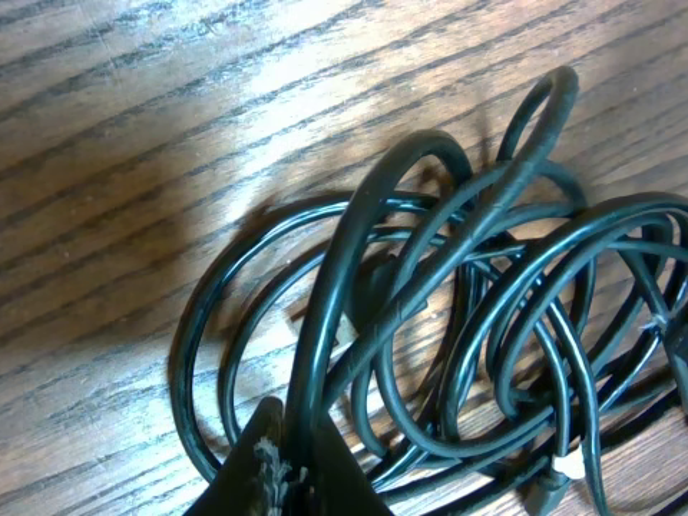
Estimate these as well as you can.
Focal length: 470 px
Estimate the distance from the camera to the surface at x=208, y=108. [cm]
9.4 cm.
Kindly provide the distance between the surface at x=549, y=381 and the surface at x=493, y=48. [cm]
9.8 cm.
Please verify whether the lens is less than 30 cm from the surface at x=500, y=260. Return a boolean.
True
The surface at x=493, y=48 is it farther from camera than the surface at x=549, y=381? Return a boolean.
False
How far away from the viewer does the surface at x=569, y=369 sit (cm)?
14.1 cm.
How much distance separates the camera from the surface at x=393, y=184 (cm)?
9.1 cm.
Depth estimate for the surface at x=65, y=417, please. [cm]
9.7 cm.
